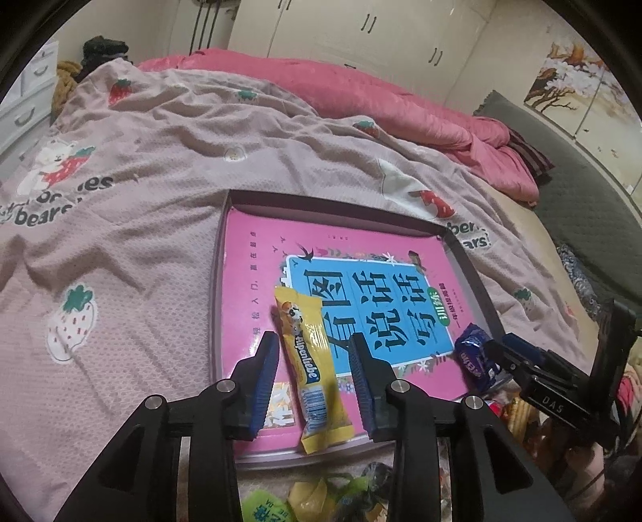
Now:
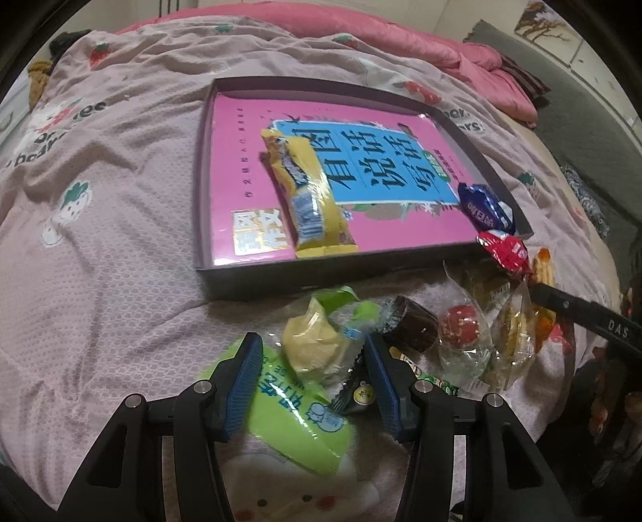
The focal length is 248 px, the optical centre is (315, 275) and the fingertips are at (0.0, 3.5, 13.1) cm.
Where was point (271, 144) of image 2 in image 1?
[284, 314]
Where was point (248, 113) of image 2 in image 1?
[261, 241]
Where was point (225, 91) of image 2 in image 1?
[239, 204]
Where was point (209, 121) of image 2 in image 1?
[221, 252]
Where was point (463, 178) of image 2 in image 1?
[462, 315]
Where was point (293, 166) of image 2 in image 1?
[305, 352]
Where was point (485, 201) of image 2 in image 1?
[478, 356]
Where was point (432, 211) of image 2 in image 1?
[426, 368]
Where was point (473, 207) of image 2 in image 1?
[465, 358]
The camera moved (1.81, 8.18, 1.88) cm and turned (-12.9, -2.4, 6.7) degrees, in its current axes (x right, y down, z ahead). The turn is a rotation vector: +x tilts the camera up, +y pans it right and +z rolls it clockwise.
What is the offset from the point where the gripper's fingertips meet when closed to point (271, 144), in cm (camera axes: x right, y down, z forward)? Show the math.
Match in image 1: (284, 314)
Lens distortion: too large to triangulate
Estimated depth: about 15.5 cm
Right of the camera: about -3.1 cm
Down from the camera: about -9.1 cm
From the fingertips = (right, down, depth) - fingertips = (-3.1, -9.1, 15.5) - (0.0, 3.5, 13.1) = (-3.1, -12.6, 2.4) cm
Between the fingers? no
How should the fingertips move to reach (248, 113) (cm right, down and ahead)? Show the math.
Match in image 1: (261, 241)
Lens distortion: too large to triangulate
Estimated depth: about 19.8 cm
Right of the camera: about -6.5 cm
Down from the camera: about -15.7 cm
From the fingertips = (right, down, depth) - fingertips = (-6.5, -15.7, 19.8) - (0.0, 3.5, 13.1) = (-6.5, -19.2, 6.7) cm
Between the fingers? no
